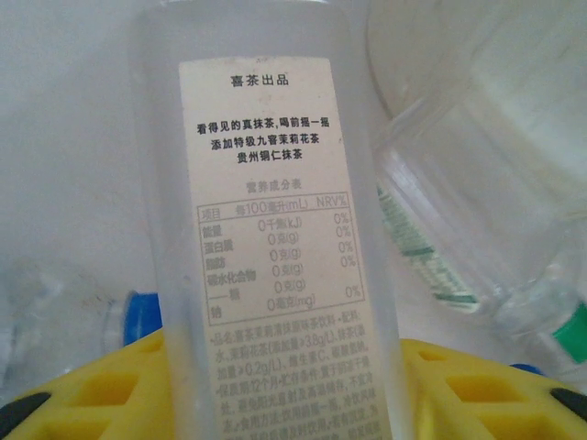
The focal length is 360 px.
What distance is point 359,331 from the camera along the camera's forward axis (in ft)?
0.229

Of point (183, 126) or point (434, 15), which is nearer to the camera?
point (183, 126)

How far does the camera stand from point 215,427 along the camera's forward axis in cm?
6.3

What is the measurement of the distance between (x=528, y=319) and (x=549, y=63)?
10.3 cm

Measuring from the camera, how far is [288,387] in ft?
0.213

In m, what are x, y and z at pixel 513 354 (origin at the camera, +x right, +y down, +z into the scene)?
(0.117, 0.072, 0.190)

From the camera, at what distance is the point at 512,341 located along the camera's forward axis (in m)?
0.192

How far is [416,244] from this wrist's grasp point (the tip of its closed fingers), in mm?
84

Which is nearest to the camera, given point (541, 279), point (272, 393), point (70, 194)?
point (272, 393)

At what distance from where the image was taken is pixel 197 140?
71 mm

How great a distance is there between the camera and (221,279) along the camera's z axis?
67 mm

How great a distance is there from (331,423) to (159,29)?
86mm

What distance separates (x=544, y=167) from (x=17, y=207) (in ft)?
0.787

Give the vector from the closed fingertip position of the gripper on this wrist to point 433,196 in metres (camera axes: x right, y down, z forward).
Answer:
(0.054, -0.044, 0.051)

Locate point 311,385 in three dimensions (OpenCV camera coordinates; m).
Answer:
(0.003, 0.030, 0.066)

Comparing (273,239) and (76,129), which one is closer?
(273,239)

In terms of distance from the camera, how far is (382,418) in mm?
68

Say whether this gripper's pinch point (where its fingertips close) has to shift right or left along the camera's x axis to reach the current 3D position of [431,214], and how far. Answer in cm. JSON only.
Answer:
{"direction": "right", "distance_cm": 5.4}

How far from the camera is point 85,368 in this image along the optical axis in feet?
0.238

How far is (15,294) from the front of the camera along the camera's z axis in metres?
0.155

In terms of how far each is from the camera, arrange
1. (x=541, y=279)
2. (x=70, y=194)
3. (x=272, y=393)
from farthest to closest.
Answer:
1. (x=70, y=194)
2. (x=541, y=279)
3. (x=272, y=393)

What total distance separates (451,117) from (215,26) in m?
0.113

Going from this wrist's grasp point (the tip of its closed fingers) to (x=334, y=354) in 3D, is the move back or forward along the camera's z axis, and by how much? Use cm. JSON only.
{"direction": "back", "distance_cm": 2.6}

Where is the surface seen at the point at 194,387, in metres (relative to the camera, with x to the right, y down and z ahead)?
(-0.018, 0.030, 0.065)

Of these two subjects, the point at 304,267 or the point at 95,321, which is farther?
the point at 95,321

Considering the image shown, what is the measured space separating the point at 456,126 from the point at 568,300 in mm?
90

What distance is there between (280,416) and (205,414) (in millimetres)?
13
